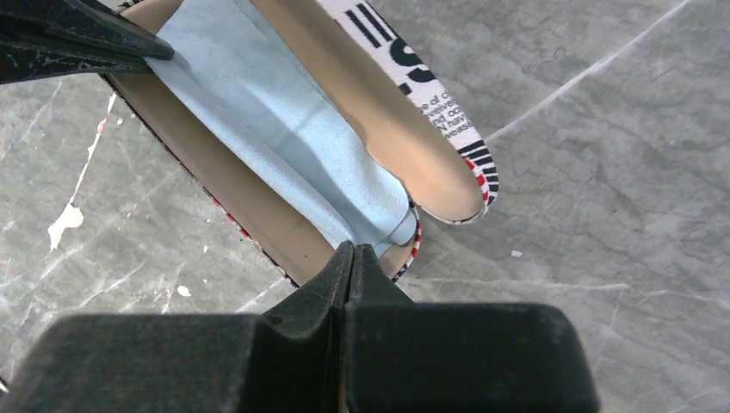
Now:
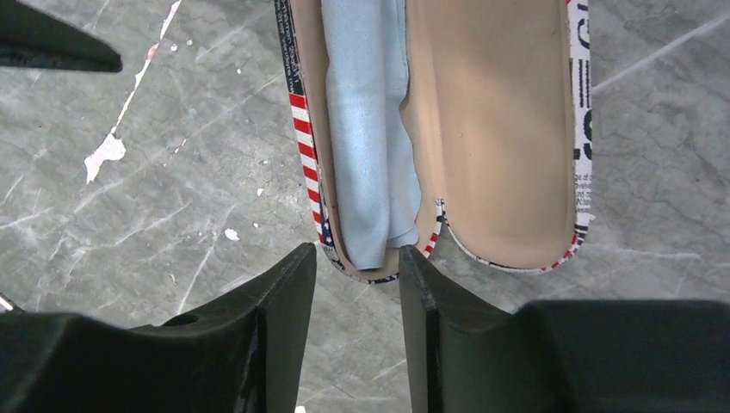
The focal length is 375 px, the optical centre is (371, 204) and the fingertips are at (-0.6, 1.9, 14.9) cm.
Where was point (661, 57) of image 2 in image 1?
[560, 96]
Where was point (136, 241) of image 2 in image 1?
[98, 302]
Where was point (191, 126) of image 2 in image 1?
[140, 191]
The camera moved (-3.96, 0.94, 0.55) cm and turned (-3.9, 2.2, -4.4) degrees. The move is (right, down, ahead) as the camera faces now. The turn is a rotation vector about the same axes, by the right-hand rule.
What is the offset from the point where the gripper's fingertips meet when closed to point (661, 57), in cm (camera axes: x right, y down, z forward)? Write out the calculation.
In image 1: (560, 96)
Lens distortion: small
Corrected for the turn = (560, 96) rotated by (3.9, -2.2, 4.4) degrees = (555, 85)
Shift in x = 555 − 661 = -106 px
Pixels from centre = 555 − 371 = 184 px
Depth = (focal length × move right − pixels from centre × move ahead) ÷ shift = (375 × (-3.96) − 184 × 0.55) ÷ (-106) = (-1485 − 101.2) ÷ (-106) = -1586.2 ÷ (-106) = 15.0 cm
Right of the camera ≈ 11.8 cm
Down from the camera ≈ -6.0 cm
Offset = (right, down, depth) − fingertips = (11.8, -6.0, 15.0) − (-0.6, 1.9, 14.9) = (12.4, -7.9, 0.1) cm
Between the fingers? no
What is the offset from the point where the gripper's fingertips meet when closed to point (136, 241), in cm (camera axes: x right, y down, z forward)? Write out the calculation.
In image 1: (98, 302)
Lens distortion: small
Corrected for the turn = (98, 302) rotated by (3.9, -2.2, 4.4) degrees = (73, 256)
Shift in x = 73 − 136 = -63 px
Pixels from centre = 73 − 371 = -298 px
Depth = (focal length × move right − pixels from centre × move ahead) ÷ shift = (375 × (-3.96) − (-298) × 0.55) ÷ (-63) = (-1485 − (-163.9)) ÷ (-63) = -1321.1 ÷ (-63) = 21.0 cm
Right of the camera = (x − centre x) × depth ÷ focal length = (136 − 371) × 21.0 ÷ 375 = -13.2 cm
Down from the camera = (y − centre y) × depth ÷ focal length = (241 − 204) × 21.0 ÷ 375 = 2.1 cm
Offset = (right, down, depth) − fingertips = (-13.2, 2.1, 21.0) − (-0.6, 1.9, 14.9) = (-12.6, 0.2, 6.1) cm
Between the fingers? no
